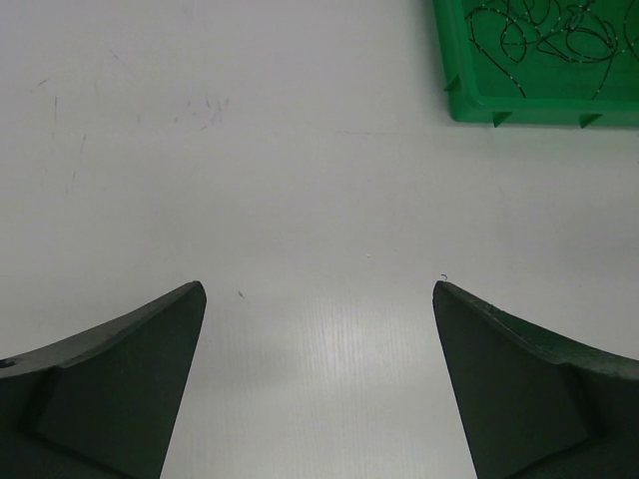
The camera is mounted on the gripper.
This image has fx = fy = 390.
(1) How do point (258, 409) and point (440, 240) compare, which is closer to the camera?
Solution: point (258, 409)
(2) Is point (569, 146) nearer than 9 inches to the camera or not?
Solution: No
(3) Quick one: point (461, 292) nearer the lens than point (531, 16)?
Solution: Yes
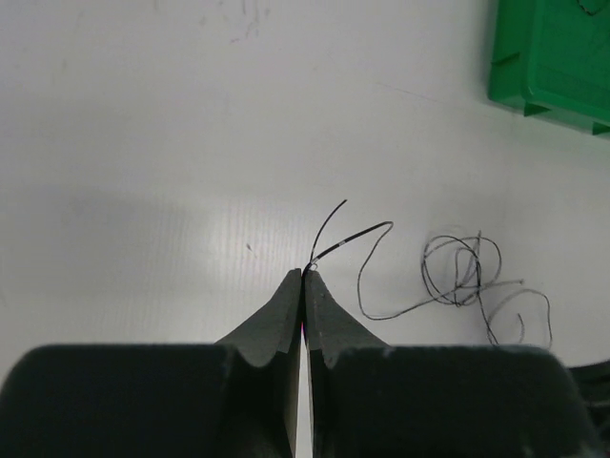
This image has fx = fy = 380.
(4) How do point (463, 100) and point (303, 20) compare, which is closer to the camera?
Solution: point (303, 20)
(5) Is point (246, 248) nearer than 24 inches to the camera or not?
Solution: Yes
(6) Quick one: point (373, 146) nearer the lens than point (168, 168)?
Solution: No
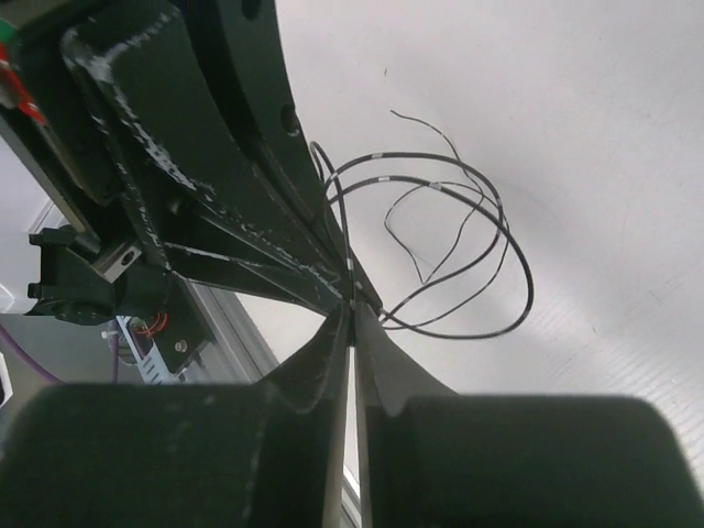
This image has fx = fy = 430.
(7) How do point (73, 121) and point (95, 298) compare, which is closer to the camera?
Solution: point (73, 121)
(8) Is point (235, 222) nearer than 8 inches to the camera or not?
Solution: Yes
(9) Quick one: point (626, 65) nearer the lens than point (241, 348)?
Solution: Yes
